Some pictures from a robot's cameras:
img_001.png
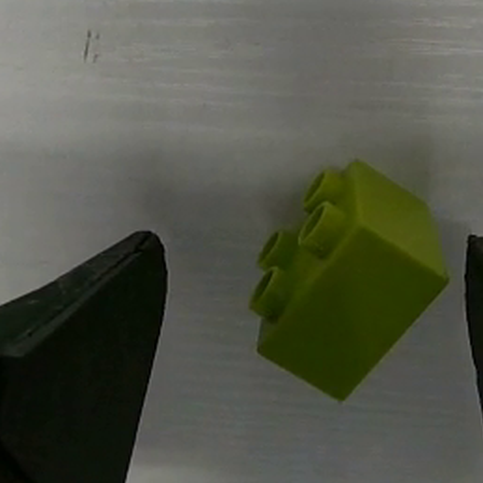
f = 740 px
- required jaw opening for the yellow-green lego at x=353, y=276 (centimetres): 4.3
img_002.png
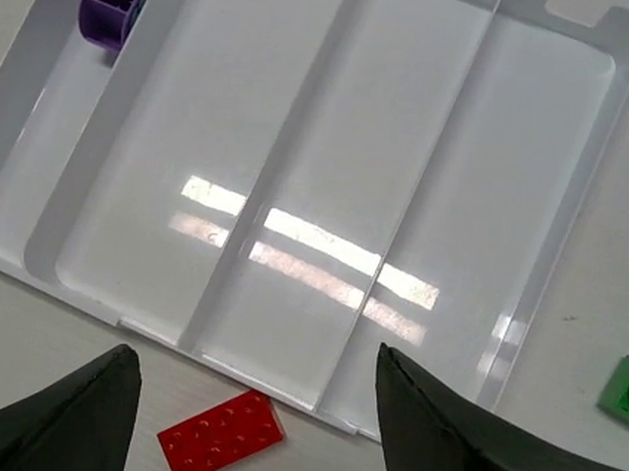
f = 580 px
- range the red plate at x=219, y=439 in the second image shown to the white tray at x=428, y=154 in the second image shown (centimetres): 20.1
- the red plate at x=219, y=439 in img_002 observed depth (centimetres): 31.5
